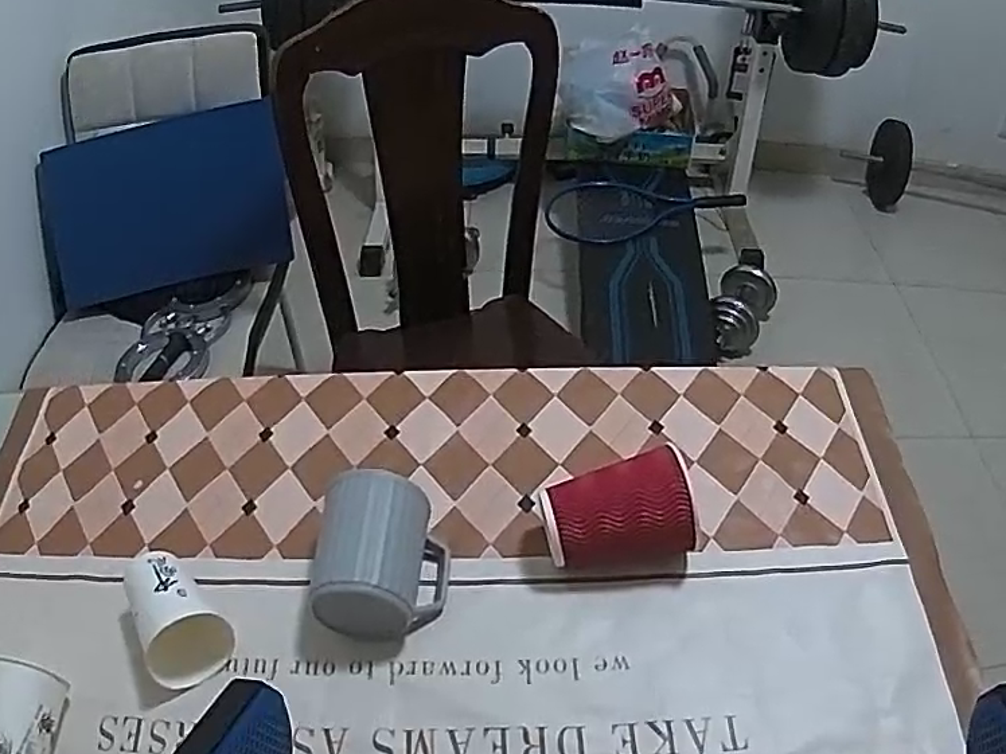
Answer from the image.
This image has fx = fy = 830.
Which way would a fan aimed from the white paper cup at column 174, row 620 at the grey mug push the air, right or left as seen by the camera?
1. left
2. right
2.
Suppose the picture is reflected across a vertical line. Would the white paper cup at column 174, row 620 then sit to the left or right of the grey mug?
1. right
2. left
1.
